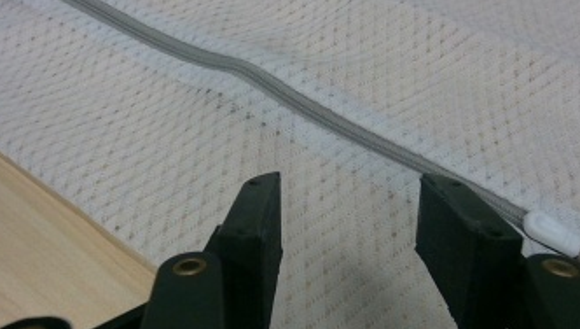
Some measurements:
Query: Does the surface at (x=346, y=69) lie beyond 400 mm of the camera? Return JSON.
Result: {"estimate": false}
Query: distance camera the surface at (x=168, y=111)
I need it in mm. Return JSON.
Result: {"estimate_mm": 169}
Query: Is the surface at (x=362, y=266) less than 79 mm away from where the picture was taken? Return JSON.
Result: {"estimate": false}
